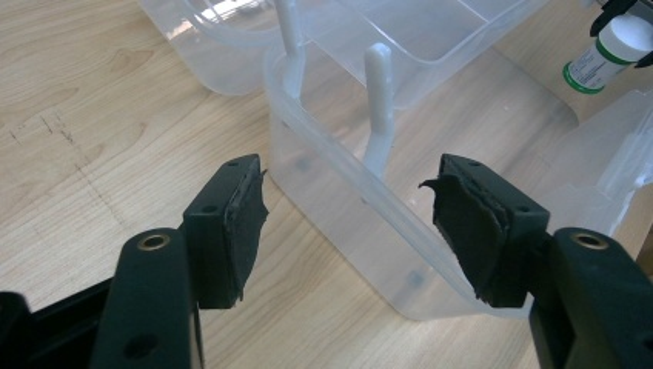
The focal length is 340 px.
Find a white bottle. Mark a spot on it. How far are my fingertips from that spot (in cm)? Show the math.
Where the fingertips would meet: at (341, 170), depth ~ 10.8 cm
White bottle: at (622, 45), depth ~ 26.6 cm
Forward = object depth - fingertip depth = 26.6 - 10.8 = 15.8 cm
Right of the fingertips ~ 23.3 cm
Down from the fingertips ~ -10.7 cm
Straight-line distance = sqrt(forward**2 + right**2 + down**2) = sqrt(15.8**2 + 23.3**2 + (-10.7)**2) = 30.1 cm
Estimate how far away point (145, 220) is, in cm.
22.7
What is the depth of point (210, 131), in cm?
26.6
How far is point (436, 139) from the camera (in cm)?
30.5
